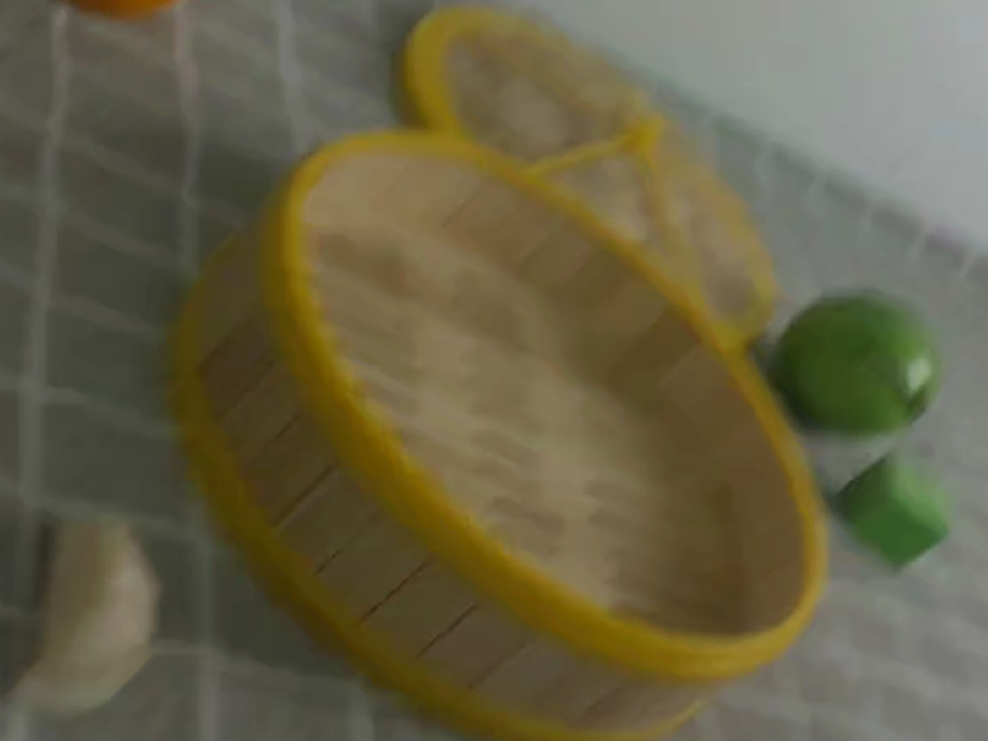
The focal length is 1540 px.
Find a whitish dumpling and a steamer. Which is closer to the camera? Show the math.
Whitish dumpling: pixel (89, 618), depth: about 38.4 cm
Steamer: pixel (337, 545), depth: about 43.1 cm
Compare the depths: 38.4 < 43.1
Closer to the camera: whitish dumpling
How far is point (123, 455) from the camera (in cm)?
44.3
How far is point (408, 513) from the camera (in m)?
0.418
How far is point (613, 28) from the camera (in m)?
0.854
